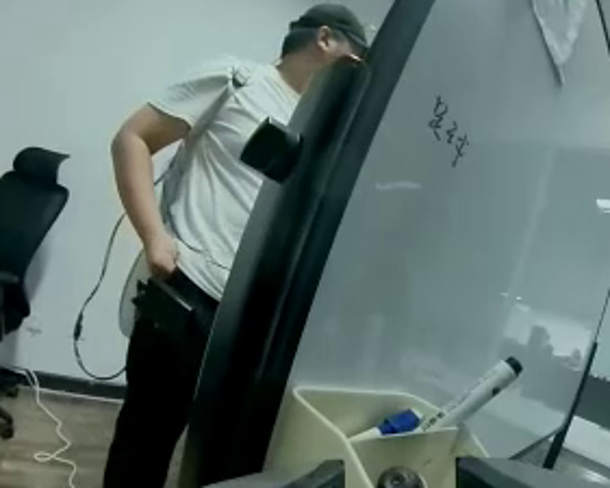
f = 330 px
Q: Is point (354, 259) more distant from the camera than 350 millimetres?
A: no
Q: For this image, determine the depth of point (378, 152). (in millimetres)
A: approximately 184 millimetres
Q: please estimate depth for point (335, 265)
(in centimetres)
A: approximately 18 centimetres
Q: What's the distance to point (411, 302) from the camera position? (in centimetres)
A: approximately 22 centimetres
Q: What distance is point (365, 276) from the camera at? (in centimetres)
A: approximately 19 centimetres
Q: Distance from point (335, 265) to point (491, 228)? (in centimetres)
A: approximately 18 centimetres
